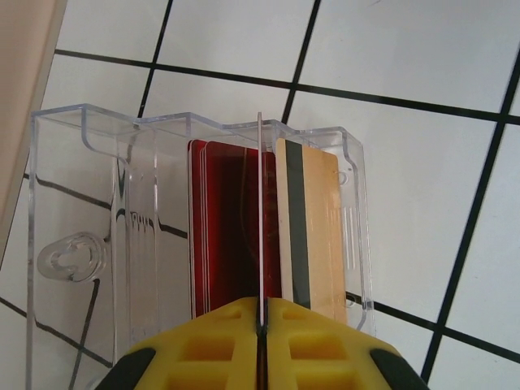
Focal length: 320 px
In this image, the depth of the standing red card at column 232, row 228 is roughly 11 centimeters.
The distance from the camera to point column 117, row 106 comes out to 22 centimeters.
The depth of point column 290, row 339 is 7 centimeters.
Looking at point column 126, row 88 and point column 442, row 364, the one further back is point column 126, row 88.
Measured from the camera, point column 319, row 236 is 13 centimeters away.
Relative to the camera, point column 451, row 337 sits at a depth of 14 centimeters.
The distance between the lens and point column 413, row 276 is 15 centimeters.
